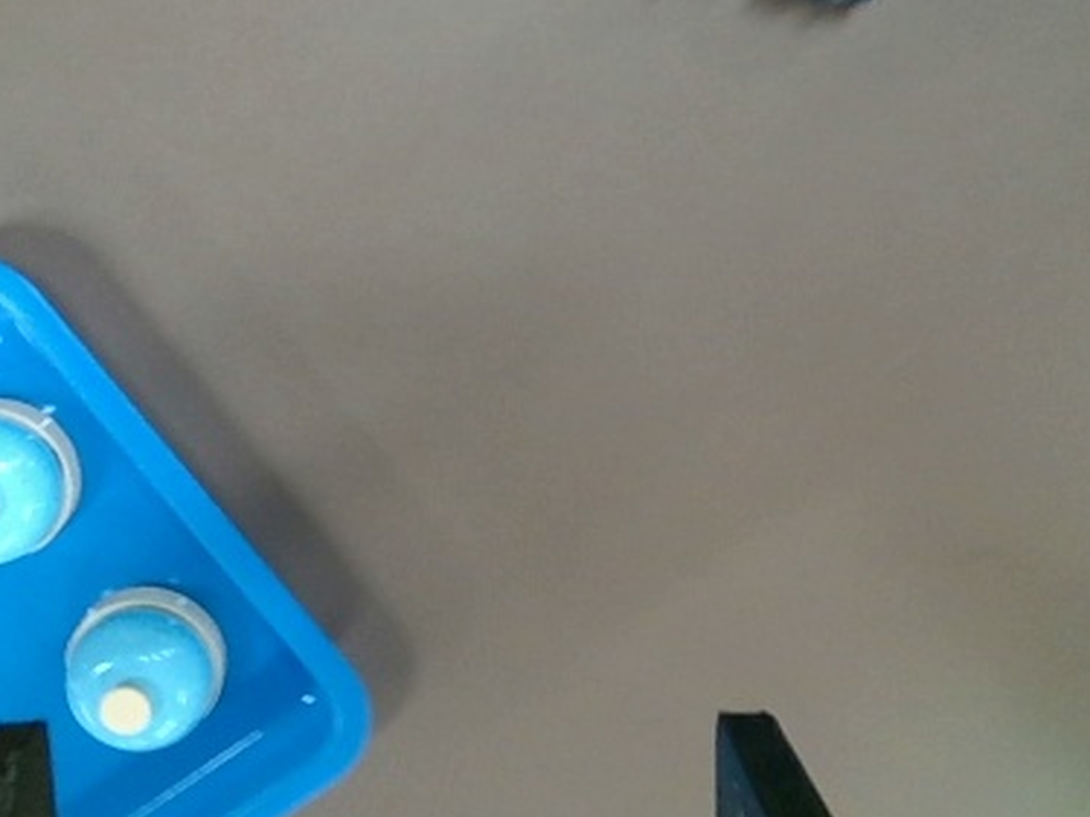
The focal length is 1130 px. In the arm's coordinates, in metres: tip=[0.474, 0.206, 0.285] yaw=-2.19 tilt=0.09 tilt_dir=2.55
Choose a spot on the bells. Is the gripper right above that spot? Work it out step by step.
Bells: at (146, 673)
Spot straight below the gripper: (423, 323)
Error right in the picture: about -0.109 m
Error up in the picture: about -0.129 m
Picture right, in the arm's axes = (cos(yaw), sin(yaw)) = (cos(-2.19), sin(-2.19)) = (-0.580, -0.814)
Picture up, in the arm's axes = (-sin(yaw), cos(yaw)) = (0.814, -0.580)
Move = error right * picture right + error up * picture up = -0.109 * (-0.580, -0.814) + (-0.129) * (0.814, -0.580) = (-0.042, 0.164) m
Target = tip + move = (0.474, 0.206) + (-0.042, 0.164) = (0.432, 0.370) m
Distance to move = sqrt((-0.042)^2 + 0.164^2) = 0.169 m
Lined up (within 0.02 m)? 0.169 >= 0.02, so no
